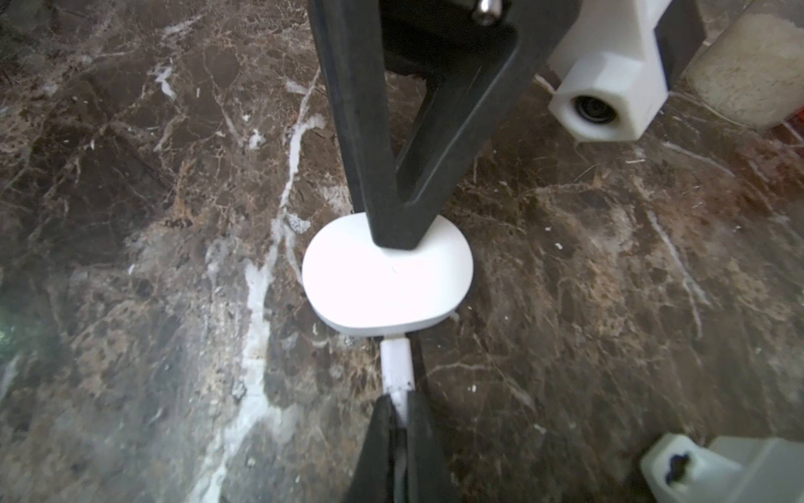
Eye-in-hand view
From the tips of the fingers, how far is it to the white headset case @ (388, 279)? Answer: 4.2 centimeters
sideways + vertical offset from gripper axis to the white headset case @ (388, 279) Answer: left: 0.5 centimeters and up: 3.8 centimeters
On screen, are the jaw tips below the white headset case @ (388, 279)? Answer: yes
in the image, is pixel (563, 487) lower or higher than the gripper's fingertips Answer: lower
